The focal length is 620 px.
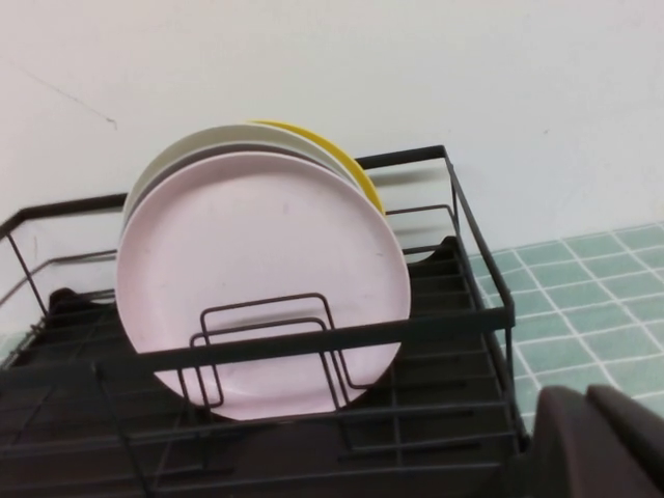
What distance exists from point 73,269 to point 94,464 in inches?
10.15

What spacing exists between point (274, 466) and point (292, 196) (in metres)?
0.171

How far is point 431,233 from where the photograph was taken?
1.950 ft

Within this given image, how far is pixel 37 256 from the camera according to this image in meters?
0.620

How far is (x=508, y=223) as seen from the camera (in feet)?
1.948

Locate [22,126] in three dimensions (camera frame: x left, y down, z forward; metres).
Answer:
(0.259, -0.112, 0.543)

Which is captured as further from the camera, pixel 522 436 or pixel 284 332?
pixel 284 332

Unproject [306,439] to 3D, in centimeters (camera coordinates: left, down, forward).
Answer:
(1.1, 12.0, 41.2)

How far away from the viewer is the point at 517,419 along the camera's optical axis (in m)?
0.366

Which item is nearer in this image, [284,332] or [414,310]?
[284,332]

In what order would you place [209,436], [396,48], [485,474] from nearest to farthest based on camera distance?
[485,474] → [209,436] → [396,48]

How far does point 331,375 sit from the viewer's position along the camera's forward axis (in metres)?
0.423

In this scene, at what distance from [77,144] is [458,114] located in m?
0.332

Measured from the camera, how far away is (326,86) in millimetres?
530

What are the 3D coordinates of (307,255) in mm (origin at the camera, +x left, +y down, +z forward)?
(11, 0, 415)

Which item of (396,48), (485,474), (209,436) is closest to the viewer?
(485,474)

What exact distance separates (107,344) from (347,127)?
11.27 inches

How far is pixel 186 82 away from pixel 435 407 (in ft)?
1.081

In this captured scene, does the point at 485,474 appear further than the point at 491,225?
No

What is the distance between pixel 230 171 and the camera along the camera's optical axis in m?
0.393

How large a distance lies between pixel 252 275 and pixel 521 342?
0.688 ft

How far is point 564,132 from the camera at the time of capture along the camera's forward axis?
0.555 meters

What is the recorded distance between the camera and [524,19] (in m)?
0.511
